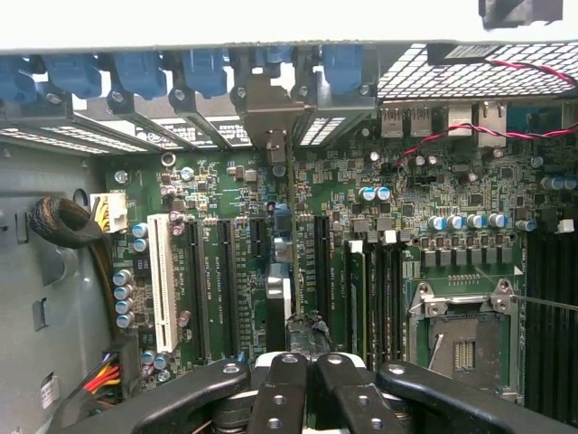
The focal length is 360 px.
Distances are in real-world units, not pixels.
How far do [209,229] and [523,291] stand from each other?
215 mm

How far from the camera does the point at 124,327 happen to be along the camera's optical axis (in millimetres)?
224

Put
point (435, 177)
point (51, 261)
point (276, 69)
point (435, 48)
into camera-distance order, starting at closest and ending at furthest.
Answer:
point (435, 48) → point (276, 69) → point (51, 261) → point (435, 177)

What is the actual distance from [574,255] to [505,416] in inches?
8.62

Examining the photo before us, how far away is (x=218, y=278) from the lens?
23.1cm

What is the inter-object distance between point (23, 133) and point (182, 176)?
9.4cm

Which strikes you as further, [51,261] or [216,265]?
[216,265]

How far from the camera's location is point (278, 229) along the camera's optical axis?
0.562ft

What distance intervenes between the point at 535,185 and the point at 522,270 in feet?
0.189

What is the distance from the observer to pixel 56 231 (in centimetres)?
16.3

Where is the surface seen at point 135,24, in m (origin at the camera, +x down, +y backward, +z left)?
(-0.042, -0.075, 0.033)

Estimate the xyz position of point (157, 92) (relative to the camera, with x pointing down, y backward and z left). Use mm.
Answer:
(-40, -110, 41)

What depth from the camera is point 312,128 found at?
156 mm

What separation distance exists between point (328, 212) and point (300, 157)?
0.039 m

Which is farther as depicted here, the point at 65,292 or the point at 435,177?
the point at 435,177

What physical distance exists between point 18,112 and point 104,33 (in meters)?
0.063

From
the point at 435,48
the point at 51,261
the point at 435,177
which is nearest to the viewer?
the point at 435,48

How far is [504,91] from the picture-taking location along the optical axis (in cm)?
18.6

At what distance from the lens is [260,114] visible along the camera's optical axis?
121 millimetres

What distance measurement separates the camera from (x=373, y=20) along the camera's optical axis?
7.7cm

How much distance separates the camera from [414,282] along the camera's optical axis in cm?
23.6

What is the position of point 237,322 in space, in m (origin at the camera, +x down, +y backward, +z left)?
(0.066, -0.232, 0.033)

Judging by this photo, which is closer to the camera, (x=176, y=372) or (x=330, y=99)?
(x=330, y=99)
